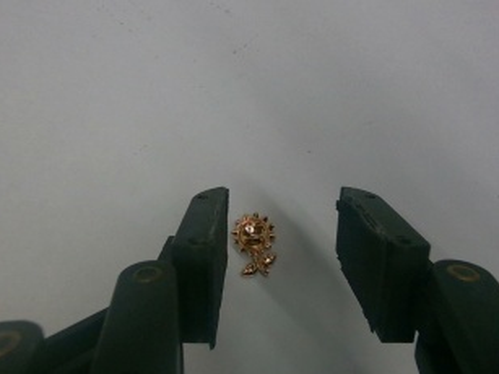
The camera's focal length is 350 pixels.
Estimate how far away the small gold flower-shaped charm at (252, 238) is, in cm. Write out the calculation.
Actual size ≈ 2.0 cm
Opposite edges: (251, 215), (255, 272)
Size in pixels = √((255 - 251)² + (272 - 215)²) = 57 px
Distance = focal length × actual size / size in pixels = 350 × 2.0 / 57 = 12.3 cm
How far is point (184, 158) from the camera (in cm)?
13.1
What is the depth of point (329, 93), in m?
0.133
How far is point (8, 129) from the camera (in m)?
0.134
